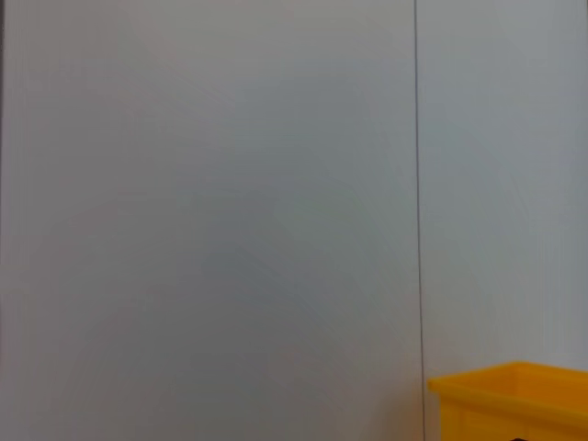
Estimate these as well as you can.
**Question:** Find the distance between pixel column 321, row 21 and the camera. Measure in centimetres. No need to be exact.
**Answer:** Pixel column 321, row 21 lies at roughly 52 centimeters from the camera.

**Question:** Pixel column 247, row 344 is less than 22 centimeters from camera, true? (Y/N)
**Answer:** N

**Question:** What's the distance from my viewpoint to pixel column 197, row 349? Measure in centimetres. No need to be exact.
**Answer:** In this image, the depth of pixel column 197, row 349 is roughly 42 centimeters.

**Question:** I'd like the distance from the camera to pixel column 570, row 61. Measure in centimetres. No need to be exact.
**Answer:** Pixel column 570, row 61 has a depth from the camera of 80 centimeters.

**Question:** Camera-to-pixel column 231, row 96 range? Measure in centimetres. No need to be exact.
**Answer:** From where the picture was taken, pixel column 231, row 96 is about 46 centimeters away.

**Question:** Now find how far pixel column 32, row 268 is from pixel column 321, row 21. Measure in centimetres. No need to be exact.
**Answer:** The segment joining pixel column 321, row 21 and pixel column 32, row 268 has a length of 33 centimeters.

